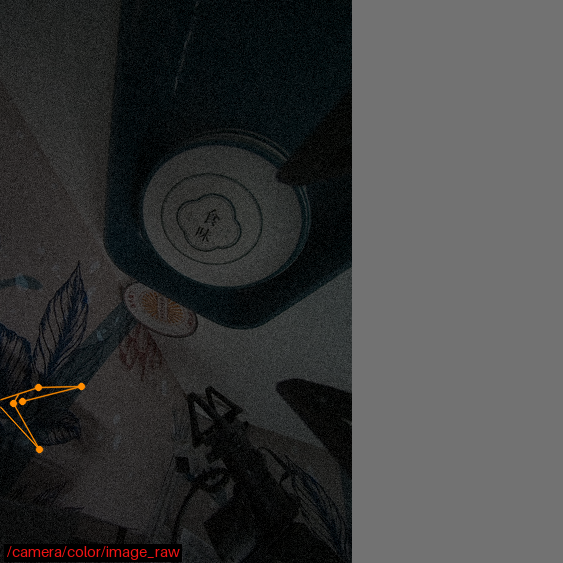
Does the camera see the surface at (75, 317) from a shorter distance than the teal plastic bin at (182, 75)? no
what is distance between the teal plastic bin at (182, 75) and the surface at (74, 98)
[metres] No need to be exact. 0.14
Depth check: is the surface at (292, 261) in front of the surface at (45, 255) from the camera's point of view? yes
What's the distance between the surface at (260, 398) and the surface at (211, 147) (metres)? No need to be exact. 0.62
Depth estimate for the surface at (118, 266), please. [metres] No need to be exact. 0.32
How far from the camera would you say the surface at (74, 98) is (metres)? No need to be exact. 0.25
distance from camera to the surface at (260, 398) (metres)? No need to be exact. 0.56
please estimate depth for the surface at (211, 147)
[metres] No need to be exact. 0.18
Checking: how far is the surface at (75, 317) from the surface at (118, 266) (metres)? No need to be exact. 0.17
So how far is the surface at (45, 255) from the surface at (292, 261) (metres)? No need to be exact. 0.37
